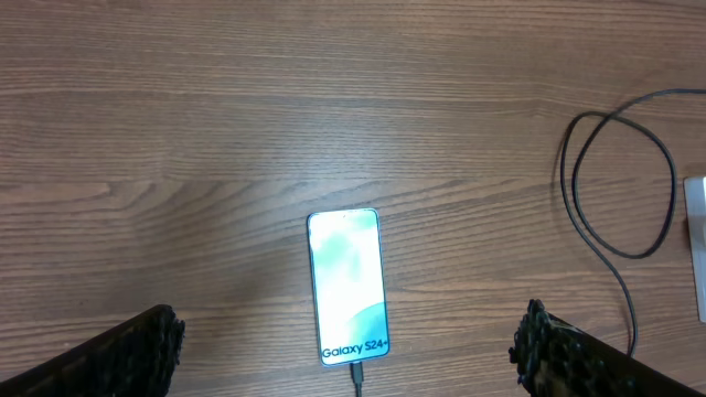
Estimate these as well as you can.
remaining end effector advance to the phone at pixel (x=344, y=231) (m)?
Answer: around 0.254 meters
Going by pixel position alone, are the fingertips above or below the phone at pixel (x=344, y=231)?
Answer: below
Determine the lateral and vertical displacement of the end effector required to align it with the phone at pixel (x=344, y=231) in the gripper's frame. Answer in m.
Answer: 0.010 meters left; 0.124 meters down
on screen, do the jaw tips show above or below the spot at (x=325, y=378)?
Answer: above
